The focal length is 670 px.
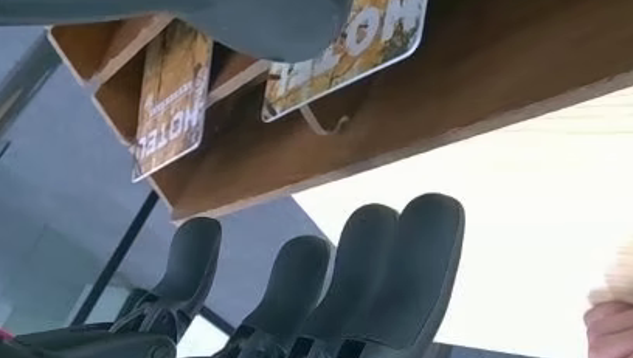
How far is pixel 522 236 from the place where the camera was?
43.4 cm

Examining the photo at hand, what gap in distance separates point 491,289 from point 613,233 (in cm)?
13.7

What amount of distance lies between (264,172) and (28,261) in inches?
135.62

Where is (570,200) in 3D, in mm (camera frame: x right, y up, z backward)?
(147, -13, -384)

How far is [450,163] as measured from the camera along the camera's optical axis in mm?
410

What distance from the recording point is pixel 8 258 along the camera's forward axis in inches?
129.14

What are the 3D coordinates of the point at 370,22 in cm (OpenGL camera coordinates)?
(1.1, 3.2, -14.1)

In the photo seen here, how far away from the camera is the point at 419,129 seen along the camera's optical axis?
0.513ft

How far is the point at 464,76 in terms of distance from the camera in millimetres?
155

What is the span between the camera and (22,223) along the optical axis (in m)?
3.299

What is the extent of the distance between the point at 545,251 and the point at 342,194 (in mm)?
149

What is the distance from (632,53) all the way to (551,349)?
481 mm

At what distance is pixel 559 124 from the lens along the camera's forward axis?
0.341 meters

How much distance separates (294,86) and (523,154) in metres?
0.245

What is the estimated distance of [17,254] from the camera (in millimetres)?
3296

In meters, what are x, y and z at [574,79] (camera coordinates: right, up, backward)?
(0.048, 0.018, -0.125)

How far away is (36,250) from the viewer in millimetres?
3337
